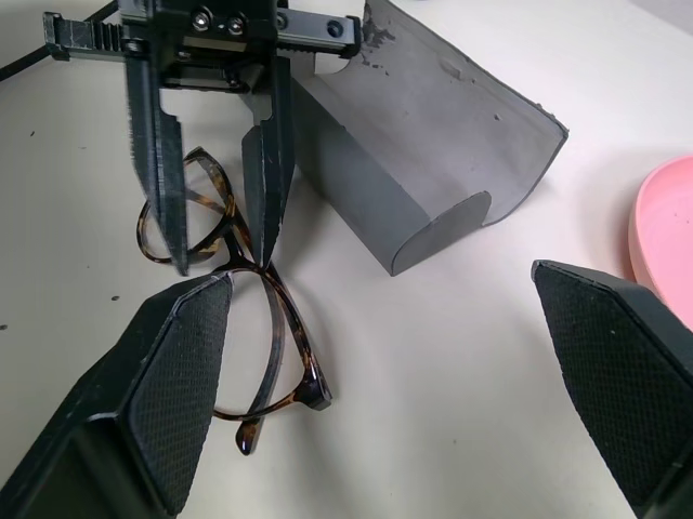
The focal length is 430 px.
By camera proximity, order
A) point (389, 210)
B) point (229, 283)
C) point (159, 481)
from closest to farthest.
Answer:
point (159, 481)
point (229, 283)
point (389, 210)

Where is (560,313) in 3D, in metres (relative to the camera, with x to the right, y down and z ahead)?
(0.047, 0.012, 0.091)

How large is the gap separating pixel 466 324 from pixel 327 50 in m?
0.121

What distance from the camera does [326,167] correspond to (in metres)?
0.189

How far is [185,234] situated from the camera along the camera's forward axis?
14.0cm

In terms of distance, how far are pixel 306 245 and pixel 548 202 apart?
13.7 cm

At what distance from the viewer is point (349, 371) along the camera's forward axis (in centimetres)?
15.9

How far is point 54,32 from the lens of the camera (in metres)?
0.136

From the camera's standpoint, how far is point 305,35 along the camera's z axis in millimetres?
149

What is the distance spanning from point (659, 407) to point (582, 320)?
0.87 inches

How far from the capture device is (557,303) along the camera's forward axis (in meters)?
0.092

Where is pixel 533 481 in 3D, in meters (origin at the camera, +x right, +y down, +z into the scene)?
(0.062, 0.073, 0.137)

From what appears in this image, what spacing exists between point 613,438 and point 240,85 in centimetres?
16.2

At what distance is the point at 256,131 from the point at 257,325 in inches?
2.88

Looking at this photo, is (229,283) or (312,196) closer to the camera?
(229,283)

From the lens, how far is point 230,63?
153mm

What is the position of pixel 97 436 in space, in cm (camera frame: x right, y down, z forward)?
(-3.2, 2.3, 5.5)

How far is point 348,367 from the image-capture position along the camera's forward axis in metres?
0.160

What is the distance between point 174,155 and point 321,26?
0.228 ft

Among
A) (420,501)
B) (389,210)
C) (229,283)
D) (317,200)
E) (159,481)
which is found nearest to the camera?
(159,481)

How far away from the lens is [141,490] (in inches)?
2.40

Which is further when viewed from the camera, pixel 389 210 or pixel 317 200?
pixel 317 200

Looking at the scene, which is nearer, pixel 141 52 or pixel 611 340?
pixel 611 340
